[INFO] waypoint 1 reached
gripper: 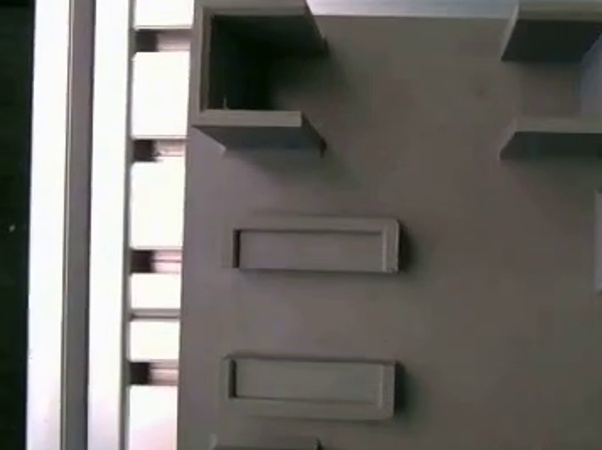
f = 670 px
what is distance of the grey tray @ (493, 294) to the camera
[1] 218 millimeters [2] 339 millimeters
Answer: [1] 218 millimeters
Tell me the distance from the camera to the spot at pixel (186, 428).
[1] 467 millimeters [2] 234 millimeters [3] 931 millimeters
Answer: [2] 234 millimeters
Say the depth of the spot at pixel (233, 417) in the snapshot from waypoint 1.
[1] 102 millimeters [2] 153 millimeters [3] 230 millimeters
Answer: [3] 230 millimeters
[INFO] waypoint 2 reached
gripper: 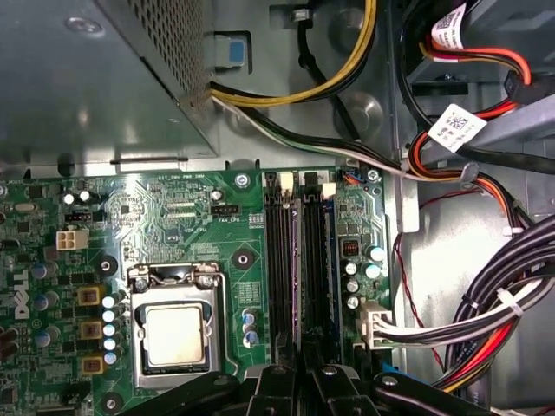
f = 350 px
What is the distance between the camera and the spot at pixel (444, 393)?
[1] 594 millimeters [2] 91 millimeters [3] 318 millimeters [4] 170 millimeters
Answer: [2] 91 millimeters
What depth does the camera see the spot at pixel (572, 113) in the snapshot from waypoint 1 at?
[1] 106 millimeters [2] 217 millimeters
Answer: [2] 217 millimeters
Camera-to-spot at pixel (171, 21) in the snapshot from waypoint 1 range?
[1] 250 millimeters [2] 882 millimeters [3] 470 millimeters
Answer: [1] 250 millimeters
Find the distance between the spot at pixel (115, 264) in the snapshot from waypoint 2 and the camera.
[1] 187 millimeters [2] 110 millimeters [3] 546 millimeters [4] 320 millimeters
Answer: [1] 187 millimeters
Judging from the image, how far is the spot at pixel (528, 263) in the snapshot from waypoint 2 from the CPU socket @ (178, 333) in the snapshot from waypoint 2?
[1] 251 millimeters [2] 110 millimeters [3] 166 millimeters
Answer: [3] 166 millimeters
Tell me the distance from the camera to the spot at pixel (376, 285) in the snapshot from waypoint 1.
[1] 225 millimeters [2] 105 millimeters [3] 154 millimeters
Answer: [1] 225 millimeters
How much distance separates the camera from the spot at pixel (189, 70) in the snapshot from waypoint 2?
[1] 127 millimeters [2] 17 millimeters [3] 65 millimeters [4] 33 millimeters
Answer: [1] 127 millimeters
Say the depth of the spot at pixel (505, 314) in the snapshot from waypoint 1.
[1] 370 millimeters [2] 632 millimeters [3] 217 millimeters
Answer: [3] 217 millimeters
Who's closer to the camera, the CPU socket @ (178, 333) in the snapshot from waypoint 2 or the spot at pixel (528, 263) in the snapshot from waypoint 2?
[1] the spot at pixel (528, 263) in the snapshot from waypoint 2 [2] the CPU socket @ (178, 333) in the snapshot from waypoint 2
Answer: [1] the spot at pixel (528, 263) in the snapshot from waypoint 2
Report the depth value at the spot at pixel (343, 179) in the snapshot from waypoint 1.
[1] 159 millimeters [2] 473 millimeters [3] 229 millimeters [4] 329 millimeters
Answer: [3] 229 millimeters
